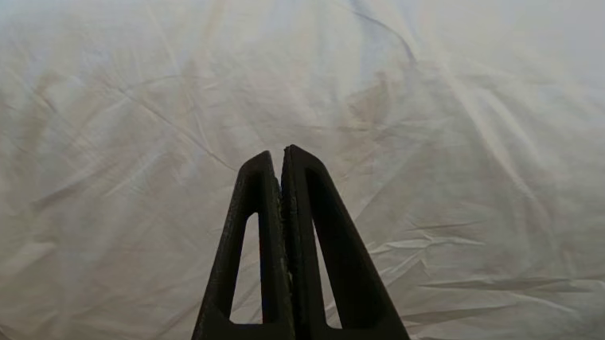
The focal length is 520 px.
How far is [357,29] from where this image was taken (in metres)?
0.428

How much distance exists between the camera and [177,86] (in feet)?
1.358

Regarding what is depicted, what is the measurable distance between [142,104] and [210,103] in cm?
5.6

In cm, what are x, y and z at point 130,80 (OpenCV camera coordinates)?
(-14.0, -7.4, 41.2)

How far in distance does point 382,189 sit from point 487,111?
3.83 inches

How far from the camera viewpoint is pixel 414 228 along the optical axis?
44.4 cm

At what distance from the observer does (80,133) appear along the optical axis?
0.417 m

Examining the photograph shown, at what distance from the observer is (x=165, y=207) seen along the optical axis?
1.418ft

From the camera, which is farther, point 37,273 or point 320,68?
point 37,273

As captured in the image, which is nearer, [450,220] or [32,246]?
[450,220]

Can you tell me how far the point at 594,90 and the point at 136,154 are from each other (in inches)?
14.03

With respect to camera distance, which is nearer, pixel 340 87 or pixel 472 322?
pixel 340 87

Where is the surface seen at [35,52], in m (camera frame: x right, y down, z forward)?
(-0.220, -0.098, 0.408)

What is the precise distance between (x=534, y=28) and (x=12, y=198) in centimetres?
46.4

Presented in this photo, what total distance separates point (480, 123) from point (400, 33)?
9.3 cm

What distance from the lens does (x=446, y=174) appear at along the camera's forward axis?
42.3 cm

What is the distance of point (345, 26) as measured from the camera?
429 mm

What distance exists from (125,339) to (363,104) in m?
0.325

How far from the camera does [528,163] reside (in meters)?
0.413

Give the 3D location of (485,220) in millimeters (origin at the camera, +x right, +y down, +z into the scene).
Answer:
(144, 41, 432)

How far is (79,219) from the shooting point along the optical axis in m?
0.442
